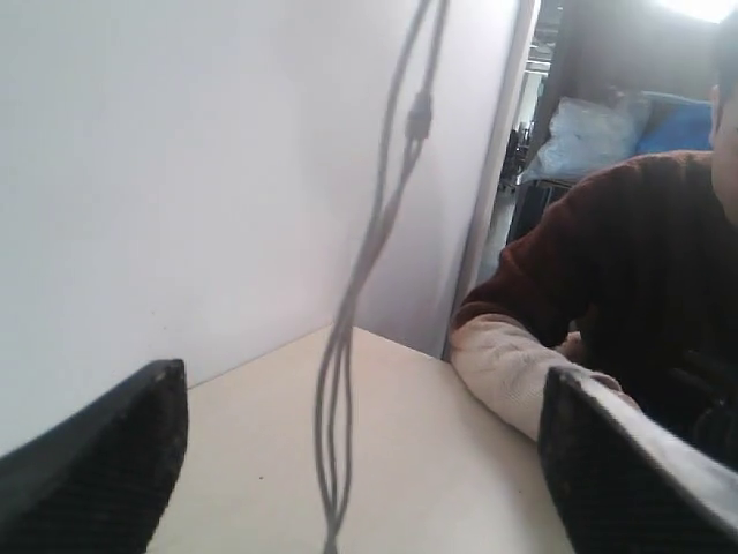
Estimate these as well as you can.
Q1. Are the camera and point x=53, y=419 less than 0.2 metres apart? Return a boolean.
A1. False

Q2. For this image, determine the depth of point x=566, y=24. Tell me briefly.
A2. Judging by eye, point x=566, y=24 is 3.51 metres from the camera.

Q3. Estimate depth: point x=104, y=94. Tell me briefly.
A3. The scene depth at point x=104, y=94 is 0.43 metres.

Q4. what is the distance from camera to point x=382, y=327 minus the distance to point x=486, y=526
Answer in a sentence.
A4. From the camera, point x=382, y=327 is more distant than point x=486, y=526 by 0.54 metres.

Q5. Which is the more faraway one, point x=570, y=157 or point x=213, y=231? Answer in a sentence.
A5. From the camera's viewpoint, the farther of point x=570, y=157 and point x=213, y=231 is point x=570, y=157.

